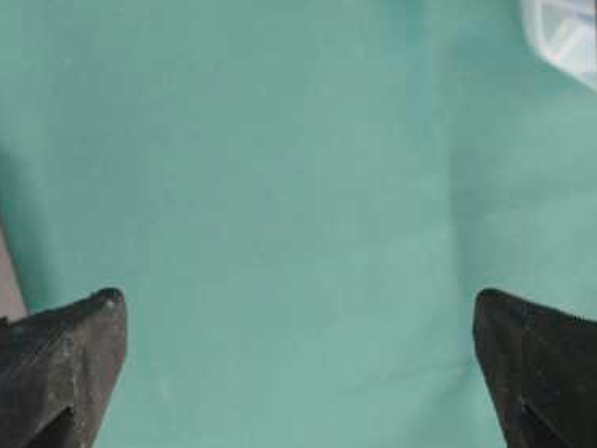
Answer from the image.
Q1. At what distance from the camera does pixel (112, 240) appear?
1: 590 millimeters
2: 407 millimeters
A1. 2

Q2. Camera-to-pixel (234, 284) range?
1: 1790 millimeters
2: 424 millimeters
3: 871 millimeters
4: 206 millimeters
A2. 2

Q3. Estimate the distance between the camera and pixel (482, 127).
1: 169 millimeters
2: 107 millimeters
3: 422 millimeters
4: 267 millimeters
A3. 3

